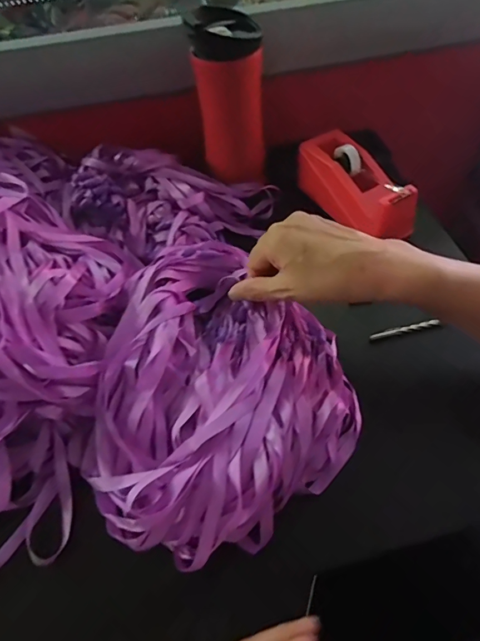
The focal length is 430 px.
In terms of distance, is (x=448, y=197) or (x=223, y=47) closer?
(x=223, y=47)

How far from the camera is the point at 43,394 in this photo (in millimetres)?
336

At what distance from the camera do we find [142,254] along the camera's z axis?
472 mm

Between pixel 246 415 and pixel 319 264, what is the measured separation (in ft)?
0.41

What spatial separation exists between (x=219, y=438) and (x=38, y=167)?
40.2 cm

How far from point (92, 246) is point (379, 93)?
0.60m

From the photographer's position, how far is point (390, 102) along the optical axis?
29.17 inches

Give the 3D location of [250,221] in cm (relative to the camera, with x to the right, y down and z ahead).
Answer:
(1.3, -12.3, 53.1)

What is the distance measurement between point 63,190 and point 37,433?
289mm

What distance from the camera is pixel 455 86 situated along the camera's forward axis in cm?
65.2

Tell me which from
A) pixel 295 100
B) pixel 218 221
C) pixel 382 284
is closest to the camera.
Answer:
pixel 382 284

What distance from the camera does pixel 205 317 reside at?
42.1 centimetres

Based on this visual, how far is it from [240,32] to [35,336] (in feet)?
1.19

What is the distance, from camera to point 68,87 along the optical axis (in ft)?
1.69

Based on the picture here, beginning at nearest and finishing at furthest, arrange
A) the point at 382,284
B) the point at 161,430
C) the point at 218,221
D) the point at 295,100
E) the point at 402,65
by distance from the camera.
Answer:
the point at 382,284, the point at 161,430, the point at 218,221, the point at 402,65, the point at 295,100

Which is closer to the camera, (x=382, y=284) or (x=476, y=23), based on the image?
(x=382, y=284)

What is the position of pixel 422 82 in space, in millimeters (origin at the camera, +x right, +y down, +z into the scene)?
(296, -386, 676)

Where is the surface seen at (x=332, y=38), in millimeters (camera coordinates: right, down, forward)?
(126, -384, 568)

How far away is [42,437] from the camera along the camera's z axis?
1.173 ft

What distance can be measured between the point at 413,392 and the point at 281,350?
0.25 m

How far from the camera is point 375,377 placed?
534mm

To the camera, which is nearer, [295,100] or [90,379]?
[90,379]

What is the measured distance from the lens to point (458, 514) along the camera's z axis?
0.48 m
